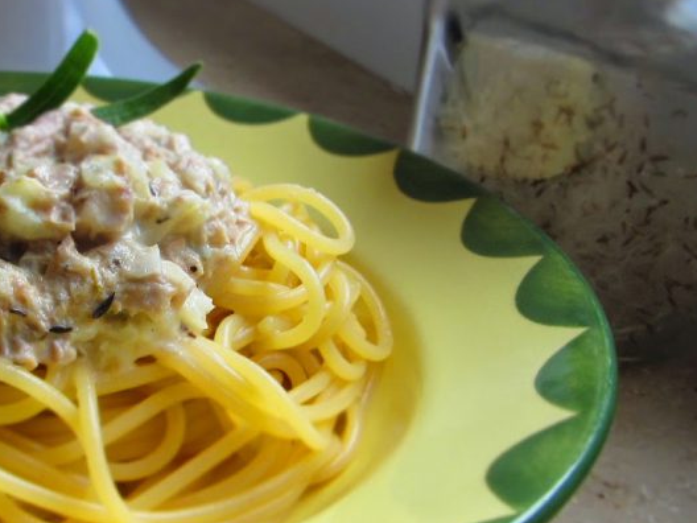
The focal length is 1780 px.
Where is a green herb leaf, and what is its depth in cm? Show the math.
Pixel: (147, 99)
Opposite edges: (104, 120), (199, 71)
Size in the image = √((199 − 104)² + (120 − 71)²) = 107 px
Real size ≈ 2.7 cm
Depth = focal length × real size ÷ size in the image = 1780 × 2.7 ÷ 107 = 44.9 cm
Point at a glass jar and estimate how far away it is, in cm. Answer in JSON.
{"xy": [613, 104], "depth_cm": 44.2}
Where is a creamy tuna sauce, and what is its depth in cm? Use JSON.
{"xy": [12, 235], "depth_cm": 40.3}
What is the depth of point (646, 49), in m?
0.447
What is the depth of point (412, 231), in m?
0.451
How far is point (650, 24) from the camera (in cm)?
44.7
